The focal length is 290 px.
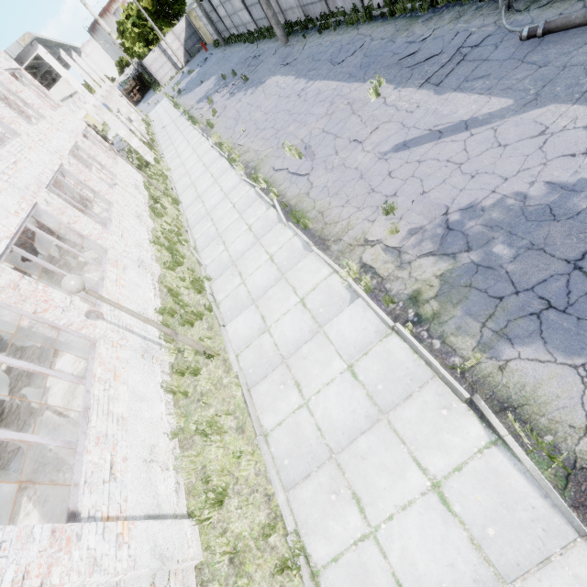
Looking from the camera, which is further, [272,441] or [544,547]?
[272,441]

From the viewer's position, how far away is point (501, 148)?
5.75m

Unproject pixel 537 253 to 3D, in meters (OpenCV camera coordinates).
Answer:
(3.67, -0.60, 4.43)

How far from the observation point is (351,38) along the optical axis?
12.9 m

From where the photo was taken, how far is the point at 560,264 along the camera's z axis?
4184mm

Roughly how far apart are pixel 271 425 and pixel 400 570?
2.68 metres

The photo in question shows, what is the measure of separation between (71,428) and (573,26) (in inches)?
550

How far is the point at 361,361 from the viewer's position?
505cm

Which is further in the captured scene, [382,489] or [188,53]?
[188,53]

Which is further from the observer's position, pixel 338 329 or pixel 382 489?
pixel 338 329

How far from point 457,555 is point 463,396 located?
173 cm

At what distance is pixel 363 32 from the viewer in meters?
12.6

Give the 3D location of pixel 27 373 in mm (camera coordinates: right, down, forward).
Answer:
(-9075, 2743, 10031)

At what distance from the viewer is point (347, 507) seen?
408cm

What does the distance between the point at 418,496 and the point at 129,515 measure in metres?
4.32

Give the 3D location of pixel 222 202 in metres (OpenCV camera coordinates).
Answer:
(-2.79, -3.59, 11.54)

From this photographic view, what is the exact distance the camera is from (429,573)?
3328 mm

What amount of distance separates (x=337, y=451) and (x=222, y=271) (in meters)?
6.13

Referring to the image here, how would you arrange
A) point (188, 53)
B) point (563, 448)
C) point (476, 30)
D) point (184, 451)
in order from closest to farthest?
point (563, 448) → point (184, 451) → point (476, 30) → point (188, 53)

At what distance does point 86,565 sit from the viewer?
360cm

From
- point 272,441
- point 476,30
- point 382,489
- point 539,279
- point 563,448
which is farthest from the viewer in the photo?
point 476,30

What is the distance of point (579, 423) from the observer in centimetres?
330

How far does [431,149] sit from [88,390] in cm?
888
